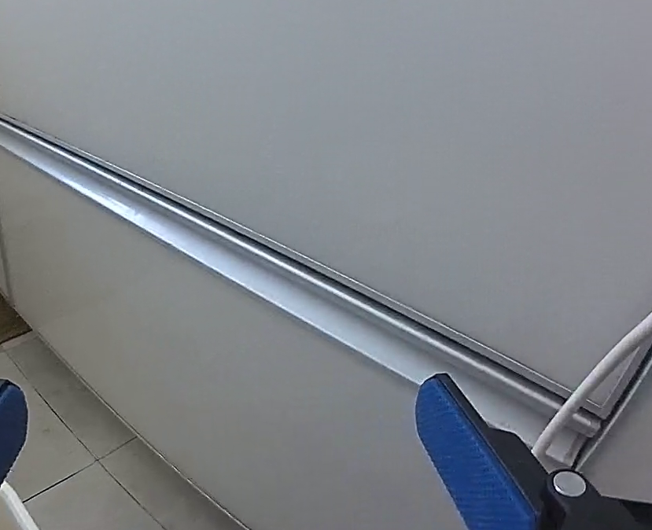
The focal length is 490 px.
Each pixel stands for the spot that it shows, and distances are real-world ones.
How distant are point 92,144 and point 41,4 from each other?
17.2 centimetres

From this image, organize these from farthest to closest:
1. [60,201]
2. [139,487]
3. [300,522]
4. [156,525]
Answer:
[139,487], [156,525], [60,201], [300,522]

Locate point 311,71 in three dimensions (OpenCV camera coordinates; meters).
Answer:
(-0.005, -0.109, 0.259)

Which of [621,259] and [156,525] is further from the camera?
[156,525]

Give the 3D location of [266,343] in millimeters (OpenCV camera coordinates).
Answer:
(-42, 57, 348)

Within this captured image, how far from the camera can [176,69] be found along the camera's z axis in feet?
1.024

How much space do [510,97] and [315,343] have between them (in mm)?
195

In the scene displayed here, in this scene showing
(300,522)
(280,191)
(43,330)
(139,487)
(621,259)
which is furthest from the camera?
(43,330)

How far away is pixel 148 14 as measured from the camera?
308 mm

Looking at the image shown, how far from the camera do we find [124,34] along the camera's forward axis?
0.328 m

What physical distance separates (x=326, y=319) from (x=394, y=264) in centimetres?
6.4

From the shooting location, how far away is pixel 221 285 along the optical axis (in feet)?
1.165

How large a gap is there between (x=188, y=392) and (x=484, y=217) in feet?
1.047

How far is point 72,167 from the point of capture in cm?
43.2

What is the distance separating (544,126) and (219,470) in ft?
1.381

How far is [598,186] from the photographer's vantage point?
0.198m

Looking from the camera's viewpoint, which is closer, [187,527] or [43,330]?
[187,527]

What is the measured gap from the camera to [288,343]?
0.335m

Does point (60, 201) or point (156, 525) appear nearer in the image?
point (60, 201)

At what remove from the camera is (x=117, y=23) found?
32.8 centimetres

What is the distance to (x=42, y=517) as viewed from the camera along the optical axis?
477 millimetres

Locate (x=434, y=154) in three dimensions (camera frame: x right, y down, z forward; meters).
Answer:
(0.057, -0.055, 0.239)

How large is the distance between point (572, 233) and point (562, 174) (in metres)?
0.028
